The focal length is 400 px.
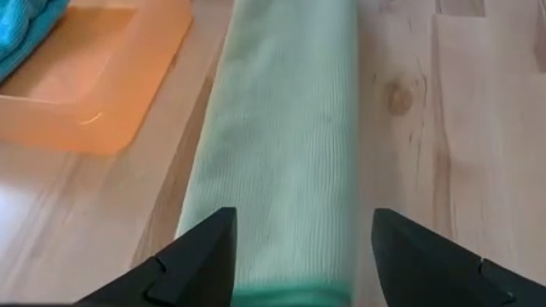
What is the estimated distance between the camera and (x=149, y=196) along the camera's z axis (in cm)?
26.7

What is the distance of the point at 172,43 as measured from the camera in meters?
0.337

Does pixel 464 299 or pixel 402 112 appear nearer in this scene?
pixel 464 299

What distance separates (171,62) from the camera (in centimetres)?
34.1

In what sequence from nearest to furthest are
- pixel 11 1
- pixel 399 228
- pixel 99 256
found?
pixel 399 228
pixel 99 256
pixel 11 1

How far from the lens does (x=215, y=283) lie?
0.259ft

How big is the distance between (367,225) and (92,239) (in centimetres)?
17.5

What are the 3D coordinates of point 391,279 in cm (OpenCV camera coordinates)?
(2.8, 2.9, 9.1)

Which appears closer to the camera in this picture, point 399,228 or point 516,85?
point 399,228

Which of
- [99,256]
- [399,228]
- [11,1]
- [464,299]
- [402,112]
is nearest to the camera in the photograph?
[464,299]

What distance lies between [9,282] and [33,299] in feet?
0.075

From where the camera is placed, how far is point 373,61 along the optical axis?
1.030 feet

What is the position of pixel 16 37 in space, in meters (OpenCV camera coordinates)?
(-0.227, -0.103, 0.349)

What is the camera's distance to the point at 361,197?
24.8cm

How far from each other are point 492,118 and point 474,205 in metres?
0.072

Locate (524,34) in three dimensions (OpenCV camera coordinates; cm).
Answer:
(20.1, -9.5, 31.3)

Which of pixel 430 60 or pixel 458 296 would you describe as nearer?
pixel 458 296

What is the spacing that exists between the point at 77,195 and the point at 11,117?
0.228 ft

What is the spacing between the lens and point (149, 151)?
28.9 centimetres

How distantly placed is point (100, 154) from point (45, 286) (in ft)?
0.321

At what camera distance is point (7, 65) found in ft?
1.135

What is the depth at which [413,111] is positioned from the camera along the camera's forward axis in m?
0.282

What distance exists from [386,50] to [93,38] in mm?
267
